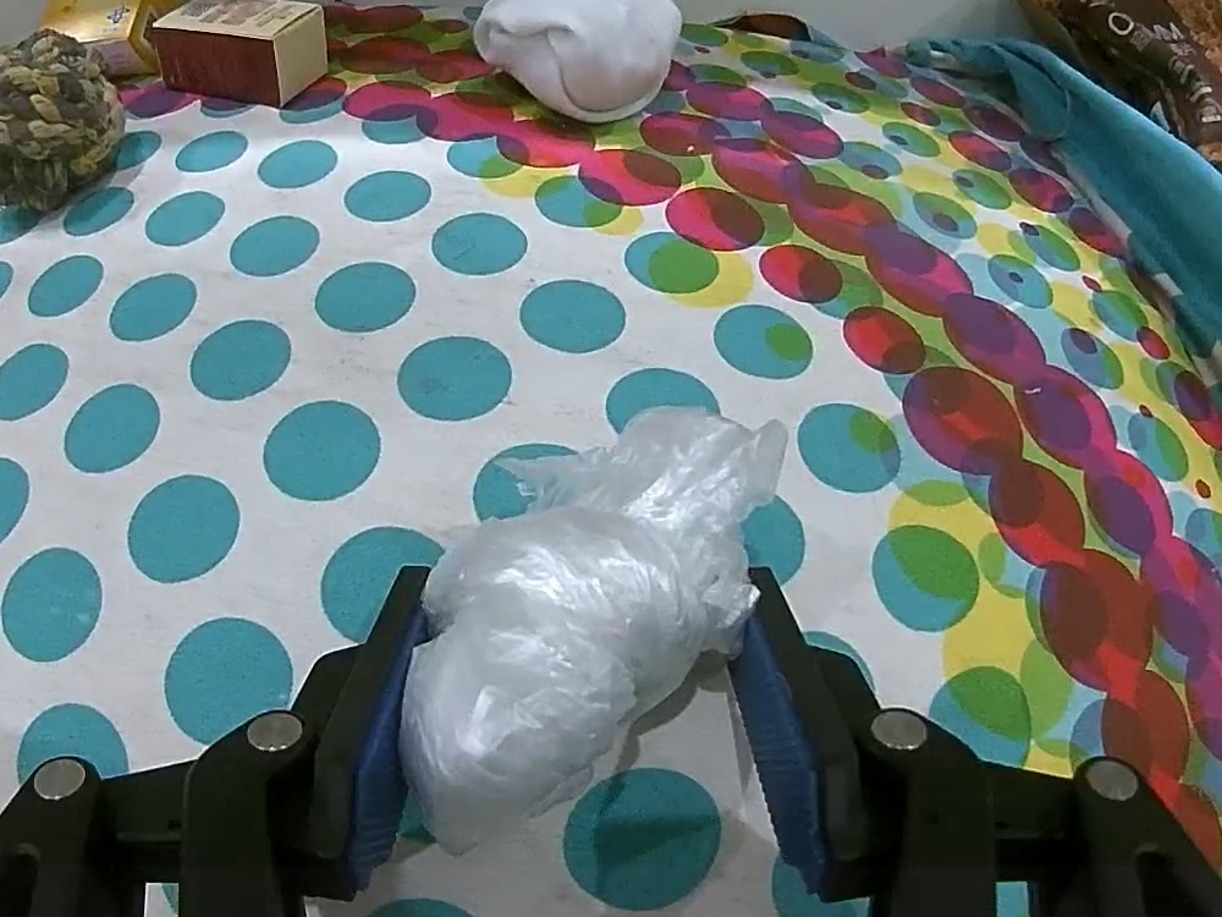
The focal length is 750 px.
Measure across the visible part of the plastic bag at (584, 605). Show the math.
Actual size ~ 3.3 cm
Edges: (506, 519), (665, 695)
Size in the image = sqrt((665 - 506)**2 + (695 - 519)**2) = 237 px
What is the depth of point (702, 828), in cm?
10.5
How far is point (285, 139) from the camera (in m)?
0.215
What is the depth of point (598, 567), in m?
0.095
